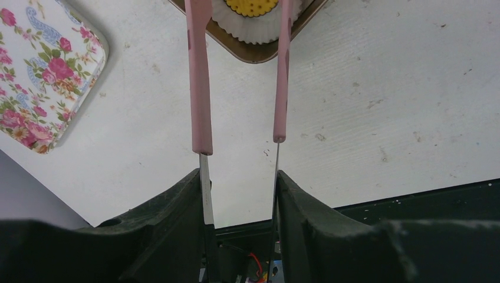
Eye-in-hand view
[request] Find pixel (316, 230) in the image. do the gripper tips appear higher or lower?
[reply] Higher.
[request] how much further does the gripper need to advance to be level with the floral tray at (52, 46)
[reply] Roughly 5.9 inches.
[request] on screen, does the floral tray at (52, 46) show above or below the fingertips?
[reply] Above.
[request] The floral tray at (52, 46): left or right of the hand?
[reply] Left.
